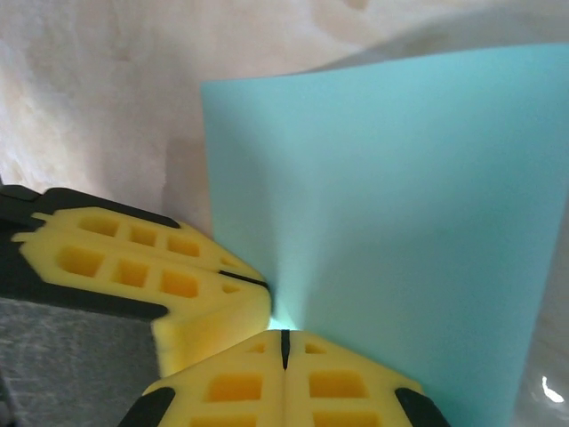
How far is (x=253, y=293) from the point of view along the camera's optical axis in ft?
0.33

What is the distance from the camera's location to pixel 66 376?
0.244 ft

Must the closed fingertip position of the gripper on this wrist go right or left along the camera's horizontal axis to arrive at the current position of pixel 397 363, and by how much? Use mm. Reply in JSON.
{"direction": "right", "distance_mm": 28}

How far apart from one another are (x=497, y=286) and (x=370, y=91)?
48 millimetres

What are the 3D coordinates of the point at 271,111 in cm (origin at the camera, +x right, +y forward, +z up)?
(-0.3, 9.1, 2.8)

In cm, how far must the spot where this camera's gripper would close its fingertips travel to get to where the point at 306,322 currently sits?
1.2

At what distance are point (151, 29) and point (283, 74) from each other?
5.4 centimetres

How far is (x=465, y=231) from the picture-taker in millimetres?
71

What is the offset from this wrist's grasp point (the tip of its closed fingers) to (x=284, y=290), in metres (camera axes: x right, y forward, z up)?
(-0.001, 0.012, 0.013)

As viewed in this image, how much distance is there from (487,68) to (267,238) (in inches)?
2.67

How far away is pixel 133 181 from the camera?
0.14 meters

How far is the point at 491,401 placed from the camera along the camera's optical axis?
3.03 inches

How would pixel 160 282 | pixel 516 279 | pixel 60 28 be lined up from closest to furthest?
1. pixel 516 279
2. pixel 160 282
3. pixel 60 28

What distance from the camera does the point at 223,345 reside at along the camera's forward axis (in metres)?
0.09

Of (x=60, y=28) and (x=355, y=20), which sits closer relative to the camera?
(x=355, y=20)

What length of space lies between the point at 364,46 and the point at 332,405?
0.07 metres

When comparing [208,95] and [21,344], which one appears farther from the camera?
[208,95]

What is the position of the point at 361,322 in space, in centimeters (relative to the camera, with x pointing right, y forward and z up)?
(2.0, 9.2, -2.8)

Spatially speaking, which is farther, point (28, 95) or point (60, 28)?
point (28, 95)

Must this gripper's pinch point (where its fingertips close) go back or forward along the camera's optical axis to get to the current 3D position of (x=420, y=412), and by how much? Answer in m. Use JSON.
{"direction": "back", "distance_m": 0.037}

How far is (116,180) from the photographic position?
0.15 meters

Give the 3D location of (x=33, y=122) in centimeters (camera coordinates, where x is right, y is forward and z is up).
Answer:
(-13.2, 18.1, 5.0)

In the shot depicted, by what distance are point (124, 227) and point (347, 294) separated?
0.07 metres

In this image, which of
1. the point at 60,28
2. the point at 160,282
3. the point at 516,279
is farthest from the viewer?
the point at 60,28

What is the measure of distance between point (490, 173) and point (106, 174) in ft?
0.47

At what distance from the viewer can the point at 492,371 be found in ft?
0.25

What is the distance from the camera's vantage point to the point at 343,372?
0.231ft
